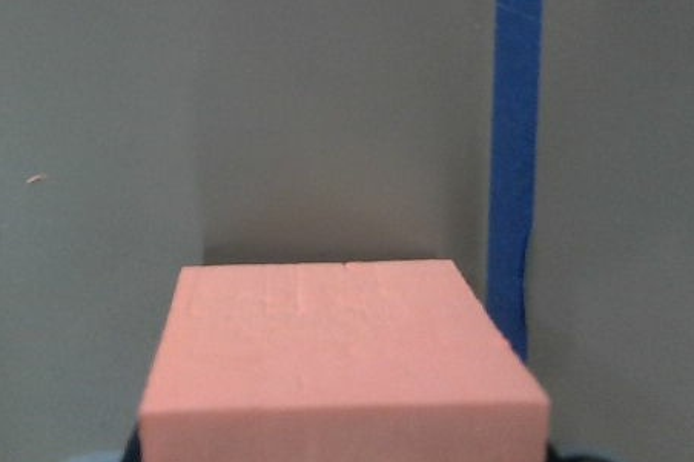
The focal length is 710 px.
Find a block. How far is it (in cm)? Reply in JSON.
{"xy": [317, 387], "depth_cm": 10.9}
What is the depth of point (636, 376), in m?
0.166
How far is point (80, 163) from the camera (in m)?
0.169
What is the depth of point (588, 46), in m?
0.155
